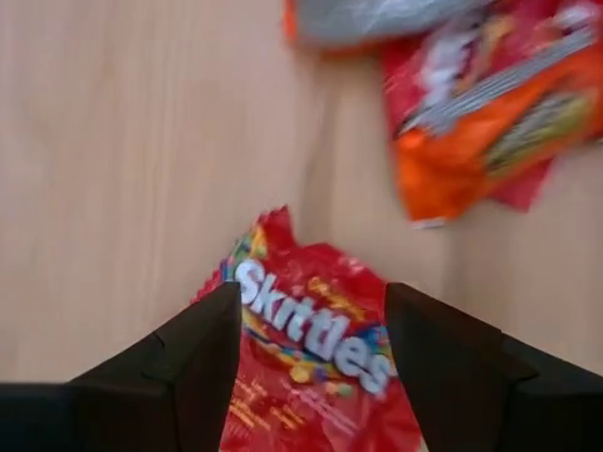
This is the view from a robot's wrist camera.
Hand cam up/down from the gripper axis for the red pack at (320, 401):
Down.
